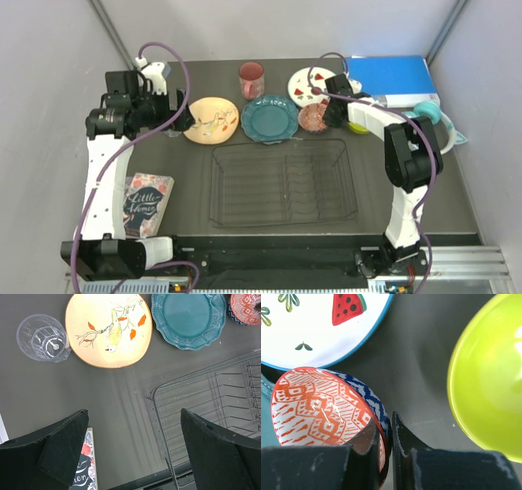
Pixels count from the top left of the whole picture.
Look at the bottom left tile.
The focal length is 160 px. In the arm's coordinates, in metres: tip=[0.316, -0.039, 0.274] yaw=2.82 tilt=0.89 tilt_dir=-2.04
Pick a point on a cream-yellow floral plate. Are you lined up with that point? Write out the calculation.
Cream-yellow floral plate: pixel (108, 331)
Going straight down, the gripper lands at: (117, 400)
Gap right in the image ~ -0.021 m
Gap up in the image ~ 0.169 m
Image right, in the arm's axes = (cos(yaw), sin(yaw)) = (cos(2.82), sin(2.82)) = (-0.949, 0.316)
Image up, in the arm's axes = (-sin(yaw), cos(yaw)) = (-0.316, -0.949)
Move = gap right * image right + gap up * image up = -0.021 * (-0.949, 0.316) + 0.169 * (-0.316, -0.949) = (-0.033, -0.167) m
Goal = tip + move = (0.316, -0.039) + (-0.033, -0.167) = (0.283, -0.206) m
Distance to move = sqrt((-0.033)**2 + (-0.167)**2) = 0.170 m
Lined up (within 0.02 m)? 0.170 >= 0.02, so no
